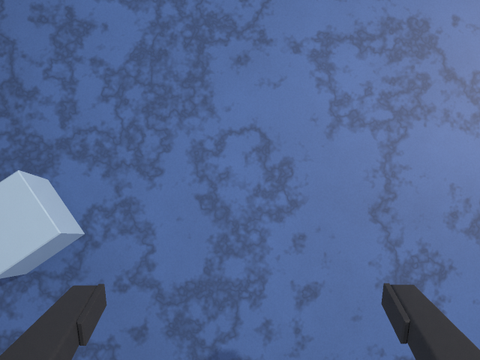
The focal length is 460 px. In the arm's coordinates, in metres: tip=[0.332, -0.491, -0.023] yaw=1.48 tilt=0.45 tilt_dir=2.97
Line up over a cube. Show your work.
Cube: pixel (16, 225)
Going straight down, the gripper lands at: (241, 279)
Offset right in the image ~ -0.076 m
Offset up in the image ~ 0.020 m
Image right, in the arm's axes = (cos(yaw), sin(yaw)) = (cos(1.48), sin(1.48)) = (0.091, 0.996)
Image up, in the arm's axes = (-sin(yaw), cos(yaw)) = (-0.996, 0.091)
Move = offset right * image right + offset up * image up = -0.076 * (0.091, 0.996) + 0.020 * (-0.996, 0.091) = (-0.027, -0.074) m
Target = tip + move = (0.332, -0.491) + (-0.027, -0.074) = (0.305, -0.565) m
Distance to move = sqrt((-0.027)**2 + (-0.074)**2) = 0.079 m
Lined up already (within 0.02 m)? 0.079 >= 0.02, so no
